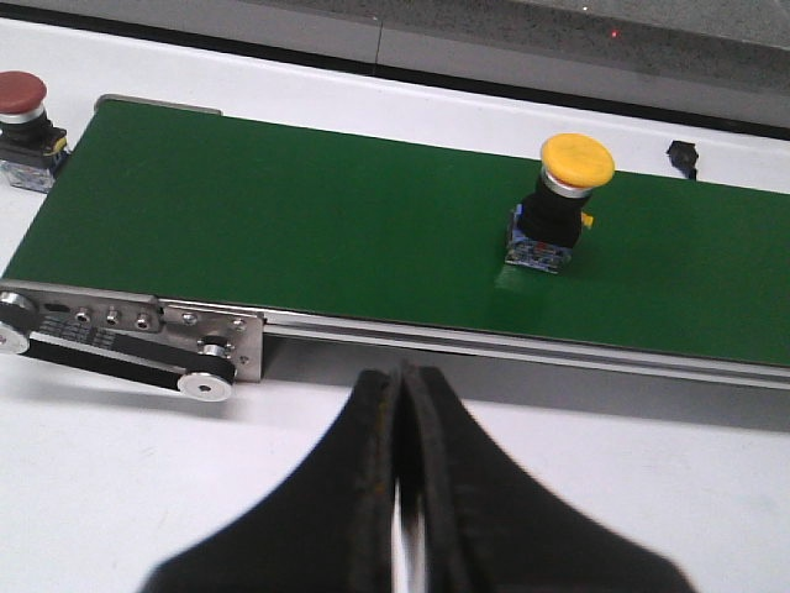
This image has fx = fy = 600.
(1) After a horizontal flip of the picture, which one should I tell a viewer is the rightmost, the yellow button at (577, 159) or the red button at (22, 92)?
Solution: the red button
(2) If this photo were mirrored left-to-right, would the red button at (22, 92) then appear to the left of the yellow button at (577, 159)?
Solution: no
